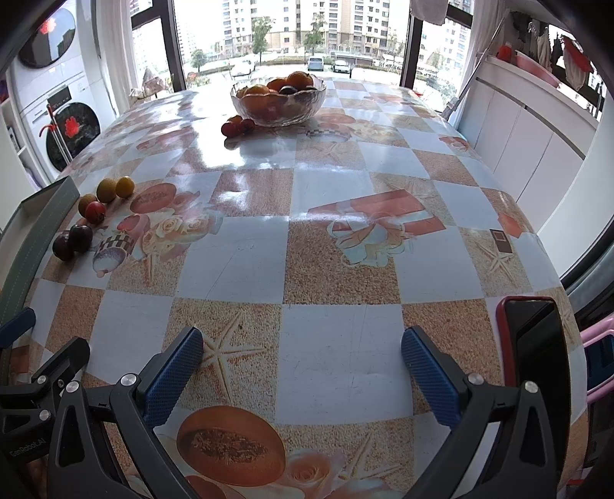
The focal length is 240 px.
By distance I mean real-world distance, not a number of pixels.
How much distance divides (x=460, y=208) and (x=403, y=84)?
5.934 feet

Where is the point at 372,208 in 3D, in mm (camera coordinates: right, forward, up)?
(53, 167, 40)

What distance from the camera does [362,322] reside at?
11.8 centimetres

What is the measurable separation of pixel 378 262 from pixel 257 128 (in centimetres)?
22.7

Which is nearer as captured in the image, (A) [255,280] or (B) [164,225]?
(A) [255,280]

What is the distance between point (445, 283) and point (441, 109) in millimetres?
2142

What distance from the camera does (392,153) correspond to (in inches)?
8.62

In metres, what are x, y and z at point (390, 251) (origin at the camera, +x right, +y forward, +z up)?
(0.058, 0.144, 0.007)

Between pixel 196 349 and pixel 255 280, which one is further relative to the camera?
pixel 255 280

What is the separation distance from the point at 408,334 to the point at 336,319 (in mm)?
38

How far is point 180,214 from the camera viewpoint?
167mm

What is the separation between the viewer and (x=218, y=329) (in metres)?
0.116

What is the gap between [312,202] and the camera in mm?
170

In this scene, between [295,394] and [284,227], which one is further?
[284,227]

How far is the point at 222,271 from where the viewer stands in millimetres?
137

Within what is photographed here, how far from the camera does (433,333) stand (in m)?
0.112

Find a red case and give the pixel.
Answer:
(533, 345)

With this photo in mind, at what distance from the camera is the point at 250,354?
4.27 inches
